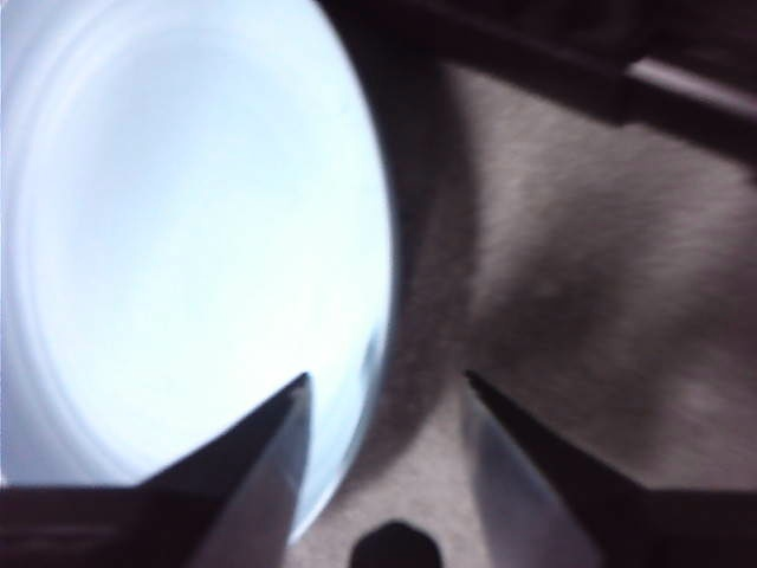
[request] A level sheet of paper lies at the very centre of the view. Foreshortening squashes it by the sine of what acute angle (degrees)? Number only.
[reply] 61
